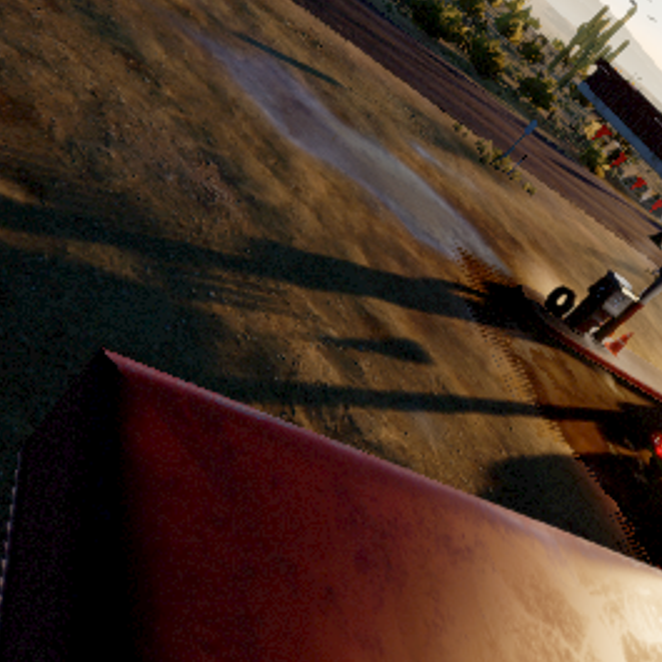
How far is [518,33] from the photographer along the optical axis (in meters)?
59.9

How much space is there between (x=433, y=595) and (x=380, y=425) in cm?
929

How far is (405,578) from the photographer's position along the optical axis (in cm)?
91

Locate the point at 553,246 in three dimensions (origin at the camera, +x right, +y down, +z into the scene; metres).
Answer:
(6.56, -2.60, 23.56)

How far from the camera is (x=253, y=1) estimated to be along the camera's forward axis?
66.4ft

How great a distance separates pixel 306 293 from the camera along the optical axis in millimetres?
11336

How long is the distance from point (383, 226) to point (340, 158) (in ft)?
6.89

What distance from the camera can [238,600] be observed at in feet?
2.38

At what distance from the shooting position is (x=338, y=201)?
14695mm

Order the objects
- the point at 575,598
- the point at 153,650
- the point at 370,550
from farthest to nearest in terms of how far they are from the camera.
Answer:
1. the point at 575,598
2. the point at 370,550
3. the point at 153,650

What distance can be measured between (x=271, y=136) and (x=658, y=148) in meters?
7.25

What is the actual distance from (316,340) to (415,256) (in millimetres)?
5380

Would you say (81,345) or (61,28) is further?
(61,28)

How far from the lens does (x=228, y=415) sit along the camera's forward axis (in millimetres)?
892

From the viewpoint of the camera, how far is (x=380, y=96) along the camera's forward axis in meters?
22.2

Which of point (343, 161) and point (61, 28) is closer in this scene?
point (61, 28)

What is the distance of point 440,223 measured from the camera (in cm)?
1799

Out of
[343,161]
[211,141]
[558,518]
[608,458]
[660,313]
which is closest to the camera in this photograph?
[558,518]

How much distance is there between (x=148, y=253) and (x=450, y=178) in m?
13.3

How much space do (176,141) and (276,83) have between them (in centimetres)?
578

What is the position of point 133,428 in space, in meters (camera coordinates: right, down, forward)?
(-0.19, 0.09, 0.78)

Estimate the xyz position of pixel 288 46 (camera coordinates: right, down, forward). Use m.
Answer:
(-1.07, -7.16, 19.53)

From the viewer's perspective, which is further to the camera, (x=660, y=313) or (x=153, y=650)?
(x=660, y=313)
